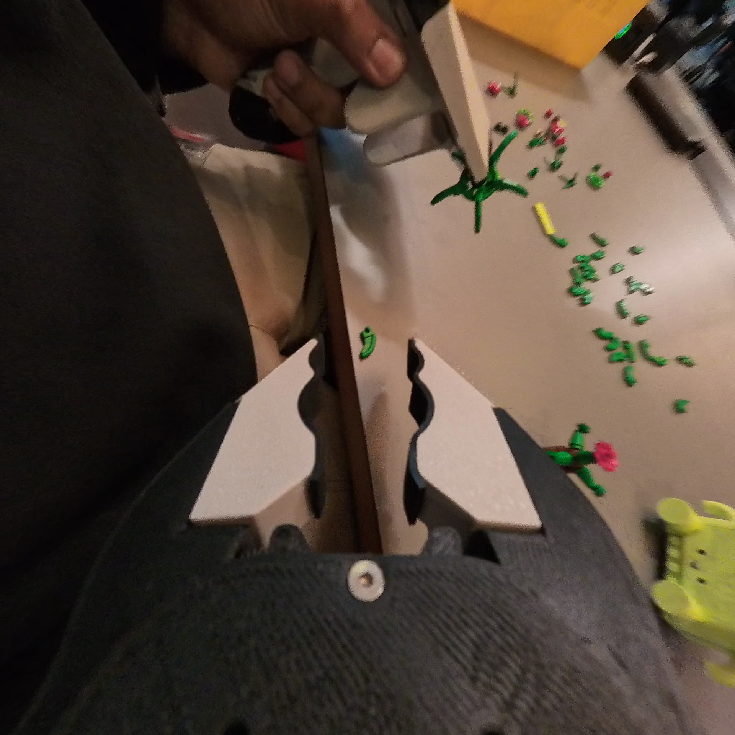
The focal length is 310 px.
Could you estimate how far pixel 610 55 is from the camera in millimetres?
498

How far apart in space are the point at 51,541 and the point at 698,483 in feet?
1.189

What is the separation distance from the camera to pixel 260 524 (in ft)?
0.206

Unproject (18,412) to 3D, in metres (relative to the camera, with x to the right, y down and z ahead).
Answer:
(-0.090, 0.012, 0.080)

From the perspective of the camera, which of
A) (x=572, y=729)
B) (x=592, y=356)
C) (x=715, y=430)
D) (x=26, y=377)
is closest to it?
(x=572, y=729)

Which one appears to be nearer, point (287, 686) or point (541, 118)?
point (287, 686)

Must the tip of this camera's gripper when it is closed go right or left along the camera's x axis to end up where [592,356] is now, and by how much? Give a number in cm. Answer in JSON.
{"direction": "right", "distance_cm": 17.3}

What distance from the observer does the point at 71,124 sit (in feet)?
0.357

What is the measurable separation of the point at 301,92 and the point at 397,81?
0.055 metres

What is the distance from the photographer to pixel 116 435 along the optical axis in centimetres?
9.4

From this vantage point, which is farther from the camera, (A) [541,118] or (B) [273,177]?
(A) [541,118]

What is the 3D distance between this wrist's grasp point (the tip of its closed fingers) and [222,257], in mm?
78

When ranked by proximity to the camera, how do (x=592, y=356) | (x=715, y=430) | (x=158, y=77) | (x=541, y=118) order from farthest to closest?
(x=541, y=118)
(x=715, y=430)
(x=592, y=356)
(x=158, y=77)

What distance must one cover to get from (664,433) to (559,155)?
0.293 m

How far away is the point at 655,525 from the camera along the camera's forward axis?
20.1cm

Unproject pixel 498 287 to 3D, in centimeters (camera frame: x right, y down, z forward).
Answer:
(9.7, -5.9, 22.8)

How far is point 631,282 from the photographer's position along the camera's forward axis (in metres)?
0.289

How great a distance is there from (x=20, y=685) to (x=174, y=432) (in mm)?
69

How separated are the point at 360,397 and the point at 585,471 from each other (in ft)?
0.423

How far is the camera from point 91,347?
9.5cm

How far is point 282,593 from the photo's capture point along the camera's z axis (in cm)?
4.8

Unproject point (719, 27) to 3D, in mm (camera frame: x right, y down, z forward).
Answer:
(556, -537, 487)

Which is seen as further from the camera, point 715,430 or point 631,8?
point 631,8

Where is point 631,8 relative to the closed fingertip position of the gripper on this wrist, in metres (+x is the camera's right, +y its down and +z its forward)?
(0.314, -0.411, 0.213)

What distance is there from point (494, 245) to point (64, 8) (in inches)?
9.86

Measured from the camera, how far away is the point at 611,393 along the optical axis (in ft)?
0.757

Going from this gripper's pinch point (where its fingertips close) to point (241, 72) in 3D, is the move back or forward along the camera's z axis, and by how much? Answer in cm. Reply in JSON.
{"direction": "forward", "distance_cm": 2.3}
